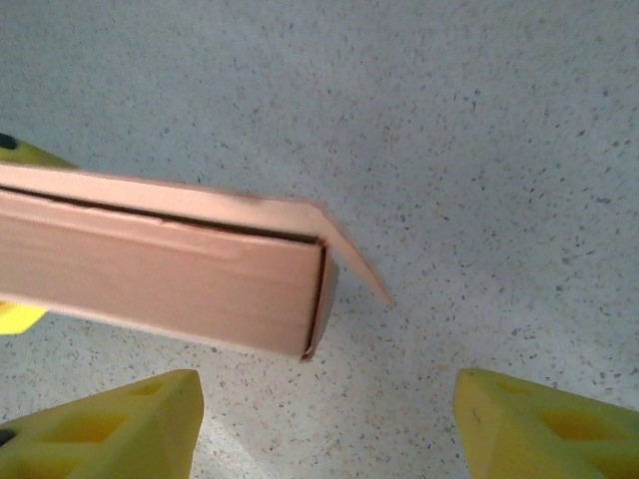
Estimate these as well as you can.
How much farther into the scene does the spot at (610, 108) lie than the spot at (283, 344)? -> Roughly 118 millimetres.
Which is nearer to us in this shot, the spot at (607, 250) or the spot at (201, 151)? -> The spot at (607, 250) is closer to the camera.
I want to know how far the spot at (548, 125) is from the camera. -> About 256 millimetres from the camera.
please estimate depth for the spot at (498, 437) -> Its depth is about 71 millimetres.
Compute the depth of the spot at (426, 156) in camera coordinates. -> Its depth is about 273 millimetres.
